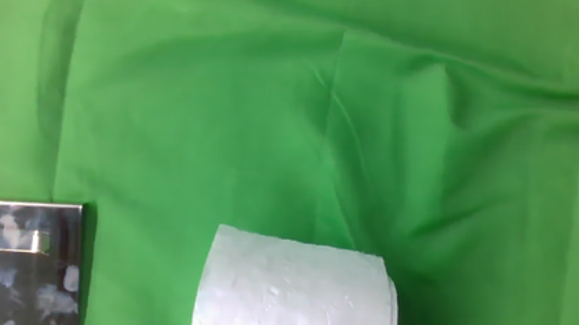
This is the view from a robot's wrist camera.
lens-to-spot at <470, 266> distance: 16.6 inches
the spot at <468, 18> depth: 16.9 inches
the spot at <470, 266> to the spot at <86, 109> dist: 11.1 inches
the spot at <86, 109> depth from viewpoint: 16.7 inches
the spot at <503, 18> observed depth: 16.9 inches
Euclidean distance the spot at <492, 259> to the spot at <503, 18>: 6.5 inches
